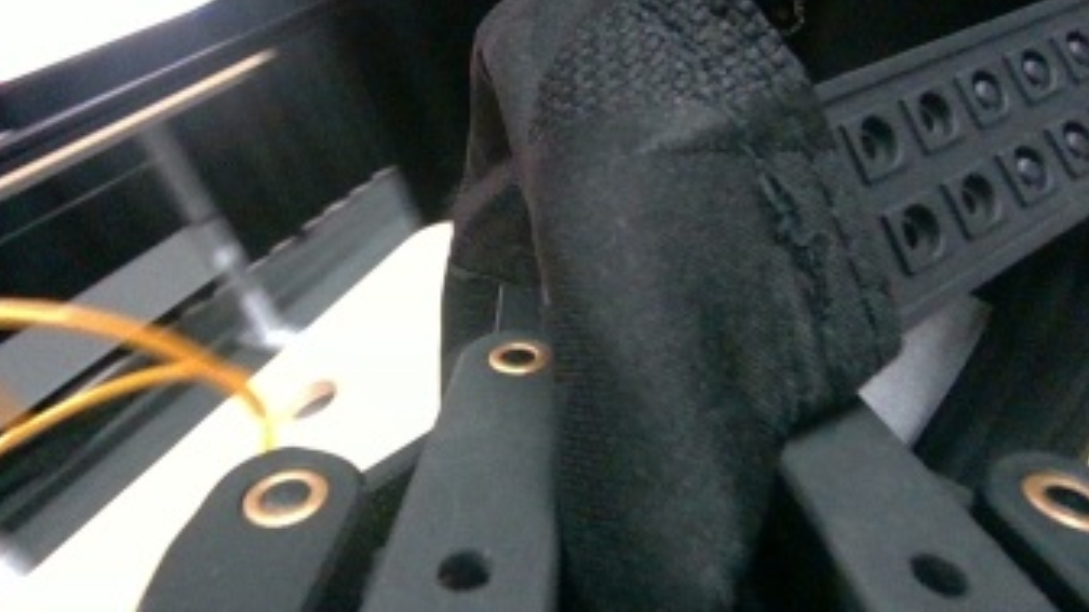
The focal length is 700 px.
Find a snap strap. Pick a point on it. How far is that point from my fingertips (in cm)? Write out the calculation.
Where the fingertips would meet: at (602, 264), depth ≈ 11.2 cm
Snap strap: at (1019, 140), depth ≈ 9.3 cm
Ahead = object depth - fingertip depth = 9.3 - 11.2 = -1.9 cm
Right of the fingertips ≈ 5.4 cm
Down from the fingertips ≈ -1.8 cm
Straight-line distance = sqrt(ahead^2 + right^2 + down^2) = sqrt((-1.9)^2 + 5.4^2 + (-1.8)^2) = 6.0 cm
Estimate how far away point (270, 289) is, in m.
2.182
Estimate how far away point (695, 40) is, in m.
0.067
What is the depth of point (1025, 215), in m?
0.089
